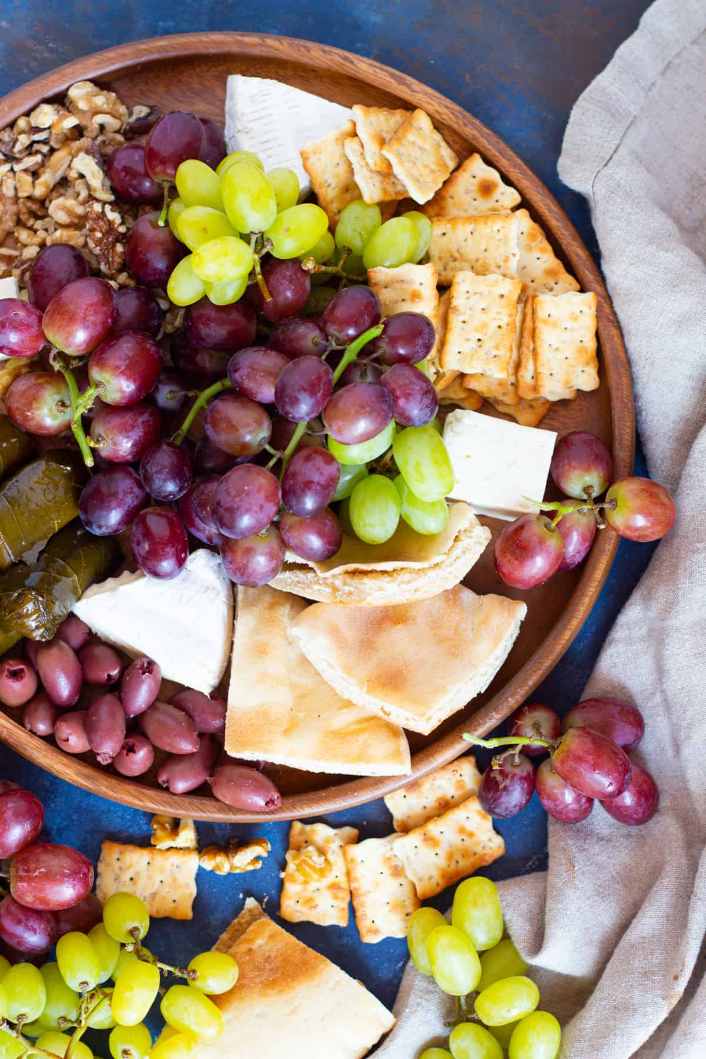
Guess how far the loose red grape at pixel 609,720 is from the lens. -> 51.8 centimetres
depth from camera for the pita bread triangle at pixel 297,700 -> 51.6 centimetres
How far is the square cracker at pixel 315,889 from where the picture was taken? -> 54.5 centimetres
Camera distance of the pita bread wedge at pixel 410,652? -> 50.6 centimetres
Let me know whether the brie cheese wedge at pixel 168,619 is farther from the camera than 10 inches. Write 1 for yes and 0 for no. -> 1
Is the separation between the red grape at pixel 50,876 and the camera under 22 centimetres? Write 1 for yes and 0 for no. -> 0
